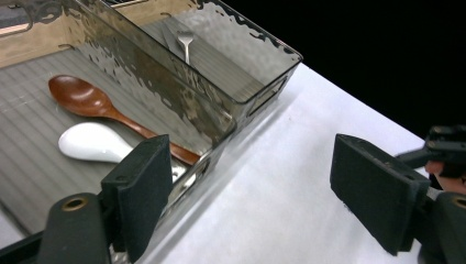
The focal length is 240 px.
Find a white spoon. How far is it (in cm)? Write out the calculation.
Location: (91, 144)
Endpoints: (93, 161), (97, 124)
Span in the image = √((97 - 93)² + (161 - 124)²) = 37 px
Physical span ≈ 3.7 cm
Depth = focal length · physical span / span in the image = 240 · 3.7 / 37 = 24.0 cm
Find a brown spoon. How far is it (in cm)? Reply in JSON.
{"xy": [88, 99], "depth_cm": 24.9}
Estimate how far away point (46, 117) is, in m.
0.243
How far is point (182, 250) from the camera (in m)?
0.209
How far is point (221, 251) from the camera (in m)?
0.218
